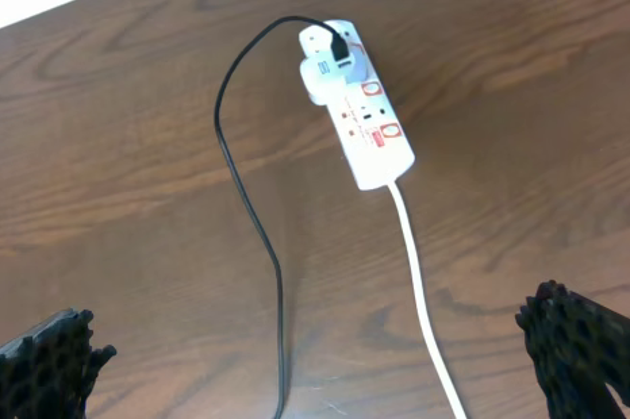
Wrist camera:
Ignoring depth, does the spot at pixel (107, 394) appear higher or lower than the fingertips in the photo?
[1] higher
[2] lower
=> 2
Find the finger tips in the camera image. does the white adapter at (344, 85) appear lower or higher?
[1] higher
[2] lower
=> 1
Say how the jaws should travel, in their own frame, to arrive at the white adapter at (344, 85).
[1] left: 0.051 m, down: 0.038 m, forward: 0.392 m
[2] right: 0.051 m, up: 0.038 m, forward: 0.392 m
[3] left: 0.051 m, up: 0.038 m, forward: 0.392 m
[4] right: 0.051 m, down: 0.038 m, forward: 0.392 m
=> 4
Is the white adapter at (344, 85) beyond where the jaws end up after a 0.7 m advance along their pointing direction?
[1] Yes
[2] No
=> 2
